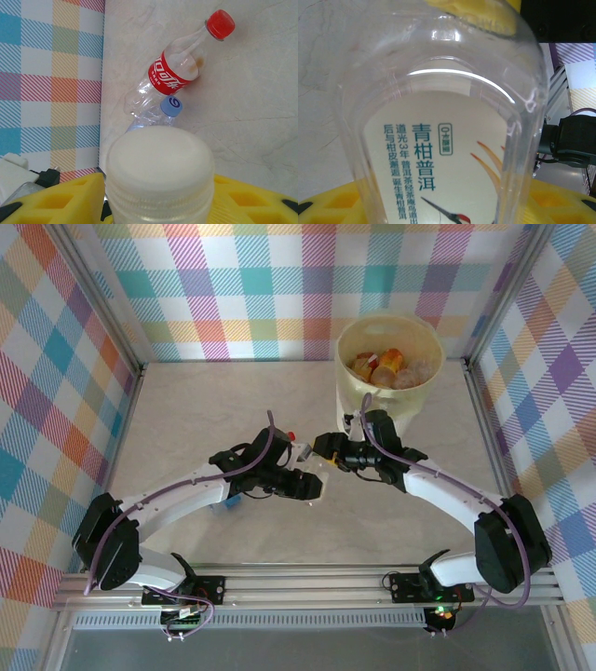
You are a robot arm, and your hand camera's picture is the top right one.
Depth to point [305, 144], please. Report lengths in cm. A rough figure will do. Answer in JSON. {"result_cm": 17}
Find the distance between point [342, 142] and the camera. Report lengths in cm. A rough figure will do. Answer in JSON. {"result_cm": 19}
depth from camera for point [325, 119]
Report lengths in cm. A rough figure will do. Answer in JSON. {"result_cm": 18}
Report the depth value at point [362, 80]. Report lengths in cm. A rough figure will do. Answer in JSON. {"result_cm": 19}
Which is more close to camera, point [561, 126] or point [314, 83]? Answer in JSON. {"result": "point [314, 83]"}
